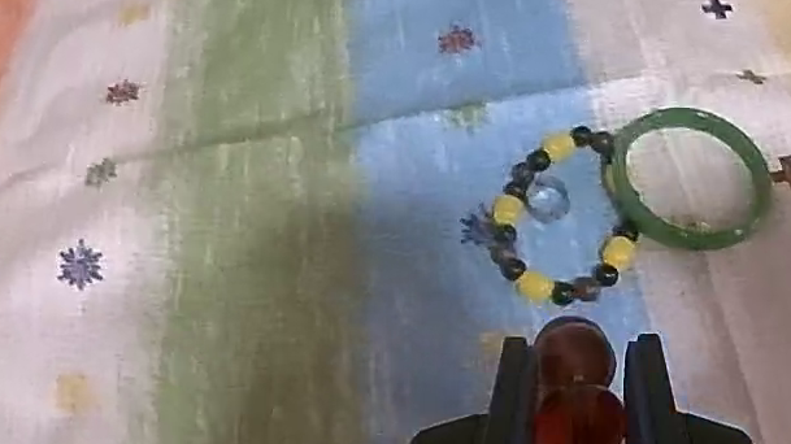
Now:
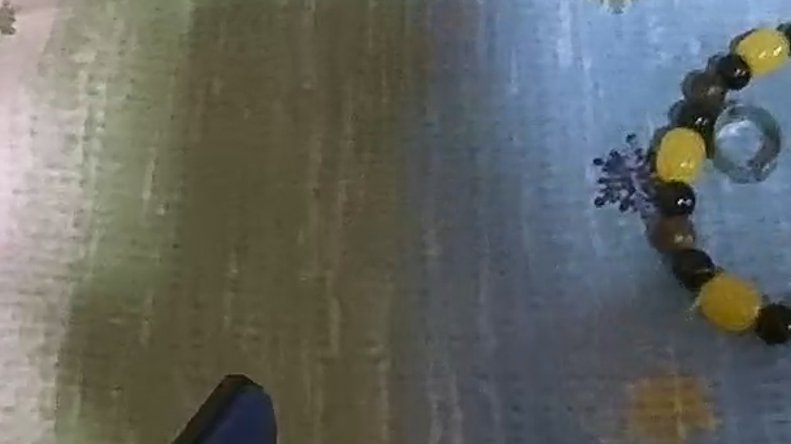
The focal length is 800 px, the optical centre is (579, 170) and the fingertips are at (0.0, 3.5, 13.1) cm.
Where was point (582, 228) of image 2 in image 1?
[454, 256]
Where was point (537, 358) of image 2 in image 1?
[430, 327]
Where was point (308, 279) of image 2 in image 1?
[302, 299]
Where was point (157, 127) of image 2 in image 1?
[212, 224]
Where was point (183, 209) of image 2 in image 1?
[230, 267]
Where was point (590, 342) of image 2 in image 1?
[459, 315]
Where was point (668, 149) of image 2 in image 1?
[500, 208]
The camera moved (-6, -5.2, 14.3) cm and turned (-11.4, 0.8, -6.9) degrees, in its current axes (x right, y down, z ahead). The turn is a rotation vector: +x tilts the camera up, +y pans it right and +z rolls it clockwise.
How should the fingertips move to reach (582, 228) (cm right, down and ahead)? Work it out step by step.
Match in image 1: (454, 256)
Lens distortion: small
Without the rotation = (454, 256) rotated by (11.4, -0.8, 6.9) degrees = (443, 80)
Disparity in y = 80 - 228 = -148 px
Pixels from centre = 80 - 170 = -90 px
Depth = (focal length × move down - pixels from centre × move ahead) / disparity = (800 × (-5.2) - (-90) × 14.3) / (-148) = (-4160 - (-1287)) / (-148) = -2873 / (-148) = 19.4 cm
Right of the camera = (x - centre x) × depth / focal length = (582 - 579) × 19.4 / 800 = 0.1 cm
Down from the camera = (y - centre y) × depth / focal length = (228 - 170) × 19.4 / 800 = 1.4 cm
From the fingertips = (right, down, depth) - fingertips = (0.1, 1.4, 19.4) - (0.0, 3.5, 13.1) = (0.1, -2.1, 6.3) cm
Between the fingers? no
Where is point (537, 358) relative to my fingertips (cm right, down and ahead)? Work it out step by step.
Match in image 1: (430, 327)
Lens distortion: small
Without the rotation = (430, 327) rotated by (11.4, -0.8, 6.9) degrees = (413, 147)
Disparity in y = 147 - 358 = -211 px
Pixels from centre = 147 - 170 = -23 px
Depth = (focal length × move down - pixels from centre × move ahead) / disparity = (800 × (-5.2) - (-23) × 14.3) / (-211) = (-4160 - (-328.9)) / (-211) = -3831.1 / (-211) = 18.2 cm
Right of the camera = (x - centre x) × depth / focal length = (537 - 579) × 18.2 / 800 = -1.0 cm
Down from the camera = (y - centre y) × depth / focal length = (358 - 170) × 18.2 / 800 = 4.3 cm
From the fingertips = (right, down, depth) - fingertips = (-1.0, 4.3, 18.2) - (0.0, 3.5, 13.1) = (-1.0, 0.8, 5.1) cm
Between the fingers? no
